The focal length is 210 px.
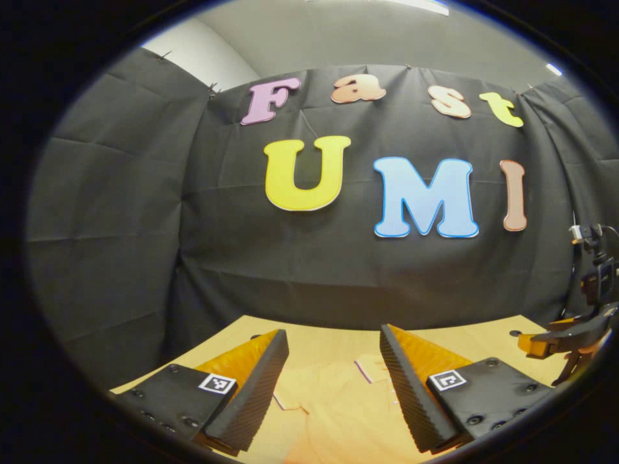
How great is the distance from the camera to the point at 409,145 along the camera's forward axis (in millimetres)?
473

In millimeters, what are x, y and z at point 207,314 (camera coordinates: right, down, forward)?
(-376, 327, 623)

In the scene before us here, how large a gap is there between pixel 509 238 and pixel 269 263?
686 millimetres

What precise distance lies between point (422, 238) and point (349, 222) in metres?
0.19

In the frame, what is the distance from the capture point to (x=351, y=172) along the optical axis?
0.52 meters

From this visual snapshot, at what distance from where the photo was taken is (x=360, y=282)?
19.26 inches

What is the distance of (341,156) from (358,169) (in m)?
0.06

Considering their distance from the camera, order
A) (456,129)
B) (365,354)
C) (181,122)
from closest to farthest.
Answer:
(365,354) < (456,129) < (181,122)

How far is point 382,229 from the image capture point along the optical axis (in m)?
0.48

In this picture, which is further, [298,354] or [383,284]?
[383,284]

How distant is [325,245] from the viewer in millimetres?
522

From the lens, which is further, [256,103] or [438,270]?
[256,103]

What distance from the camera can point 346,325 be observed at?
49.1 cm

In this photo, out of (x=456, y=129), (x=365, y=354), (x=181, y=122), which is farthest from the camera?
(x=181, y=122)

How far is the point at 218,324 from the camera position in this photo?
2.019 feet

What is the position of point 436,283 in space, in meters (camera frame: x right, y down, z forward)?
(0.315, 0.146, 0.429)

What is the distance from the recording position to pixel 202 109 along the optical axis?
24.43 inches

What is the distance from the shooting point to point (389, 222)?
0.47m

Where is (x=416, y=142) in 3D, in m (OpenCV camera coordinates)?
(0.288, -0.287, 0.468)

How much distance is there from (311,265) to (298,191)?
0.23 metres

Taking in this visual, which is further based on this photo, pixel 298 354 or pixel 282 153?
pixel 282 153

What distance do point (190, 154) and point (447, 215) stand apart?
0.86 m

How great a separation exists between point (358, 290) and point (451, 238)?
11.06 inches
